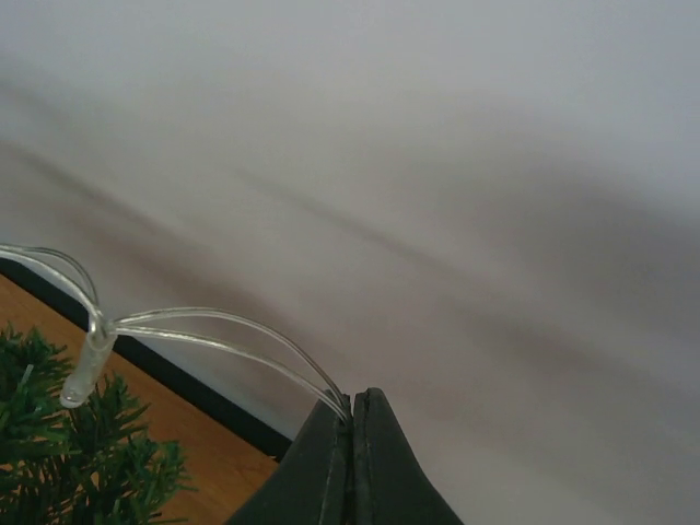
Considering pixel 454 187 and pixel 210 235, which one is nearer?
pixel 454 187

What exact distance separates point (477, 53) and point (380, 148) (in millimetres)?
59

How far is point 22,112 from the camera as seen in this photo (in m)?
0.334

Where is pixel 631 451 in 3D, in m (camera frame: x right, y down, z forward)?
(0.152, 0.103, 0.228)

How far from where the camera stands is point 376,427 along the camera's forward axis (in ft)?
0.240

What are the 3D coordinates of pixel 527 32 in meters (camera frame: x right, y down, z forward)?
(0.062, -0.080, 0.148)

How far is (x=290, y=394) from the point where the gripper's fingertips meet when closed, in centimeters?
30.0

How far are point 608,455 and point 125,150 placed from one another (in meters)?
0.360

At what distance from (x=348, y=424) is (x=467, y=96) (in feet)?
0.460

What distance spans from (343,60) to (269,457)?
0.361 m

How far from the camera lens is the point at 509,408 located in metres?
0.255

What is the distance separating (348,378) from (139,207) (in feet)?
0.676

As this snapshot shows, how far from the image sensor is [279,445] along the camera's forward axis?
423 mm

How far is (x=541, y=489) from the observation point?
11.16 inches

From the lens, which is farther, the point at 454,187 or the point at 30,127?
the point at 30,127

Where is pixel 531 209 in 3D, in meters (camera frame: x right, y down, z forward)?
(0.077, -0.022, 0.182)

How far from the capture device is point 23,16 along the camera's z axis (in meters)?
0.272

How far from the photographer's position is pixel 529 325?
0.705 ft

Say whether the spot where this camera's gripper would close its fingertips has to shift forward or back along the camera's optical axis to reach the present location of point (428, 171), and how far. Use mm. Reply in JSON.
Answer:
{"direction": "forward", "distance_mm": 100}

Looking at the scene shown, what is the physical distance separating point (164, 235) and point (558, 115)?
28.4 cm

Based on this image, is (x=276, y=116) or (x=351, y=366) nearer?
(x=276, y=116)

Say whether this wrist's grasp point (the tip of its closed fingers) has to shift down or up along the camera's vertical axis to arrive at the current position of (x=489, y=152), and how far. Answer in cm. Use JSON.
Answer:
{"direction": "up", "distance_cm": 7.7}

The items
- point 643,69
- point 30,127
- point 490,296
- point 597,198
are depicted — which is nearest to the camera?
point 643,69

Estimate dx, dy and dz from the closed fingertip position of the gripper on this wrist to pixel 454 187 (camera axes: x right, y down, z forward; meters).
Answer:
(0.046, -0.066, 0.098)

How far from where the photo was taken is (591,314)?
7.70 inches

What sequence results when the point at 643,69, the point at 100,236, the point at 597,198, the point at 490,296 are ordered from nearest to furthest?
the point at 643,69 < the point at 597,198 < the point at 490,296 < the point at 100,236

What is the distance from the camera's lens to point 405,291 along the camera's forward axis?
24.2cm
